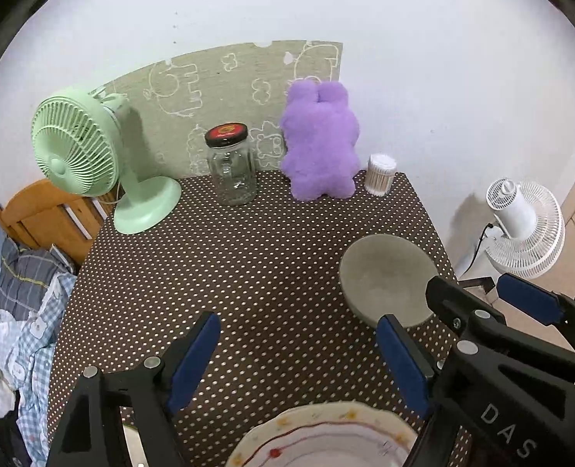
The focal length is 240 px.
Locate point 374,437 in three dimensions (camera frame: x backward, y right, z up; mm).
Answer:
(-147, 78, -186)

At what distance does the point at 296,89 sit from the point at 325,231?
0.258m

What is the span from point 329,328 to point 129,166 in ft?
1.493

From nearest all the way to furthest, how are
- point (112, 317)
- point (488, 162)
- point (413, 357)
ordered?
point (413, 357)
point (112, 317)
point (488, 162)

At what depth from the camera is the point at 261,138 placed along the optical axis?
1.526ft

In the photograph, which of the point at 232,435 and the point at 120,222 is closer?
the point at 232,435

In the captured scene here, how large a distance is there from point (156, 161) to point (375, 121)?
0.496m

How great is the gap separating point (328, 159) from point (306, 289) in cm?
21.4

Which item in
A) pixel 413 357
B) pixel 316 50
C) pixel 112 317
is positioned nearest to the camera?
pixel 413 357

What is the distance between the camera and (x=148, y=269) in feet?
1.141

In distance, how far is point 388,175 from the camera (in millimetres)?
405

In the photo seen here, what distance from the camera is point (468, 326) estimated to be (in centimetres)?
6.4

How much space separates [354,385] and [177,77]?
0.570 m

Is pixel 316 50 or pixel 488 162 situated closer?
pixel 316 50

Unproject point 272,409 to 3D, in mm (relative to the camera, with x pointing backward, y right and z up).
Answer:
(-211, -19, -195)

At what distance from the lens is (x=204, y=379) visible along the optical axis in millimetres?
234

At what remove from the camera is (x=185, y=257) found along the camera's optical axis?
1.181 ft

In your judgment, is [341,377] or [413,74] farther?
[413,74]

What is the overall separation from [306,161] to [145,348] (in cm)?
37.9

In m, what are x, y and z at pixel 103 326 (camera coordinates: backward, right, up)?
(-0.273, -0.296, -0.140)

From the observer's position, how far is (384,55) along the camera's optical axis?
32.1 cm

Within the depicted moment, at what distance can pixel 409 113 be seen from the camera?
0.407 m

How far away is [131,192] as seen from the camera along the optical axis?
1.341 ft
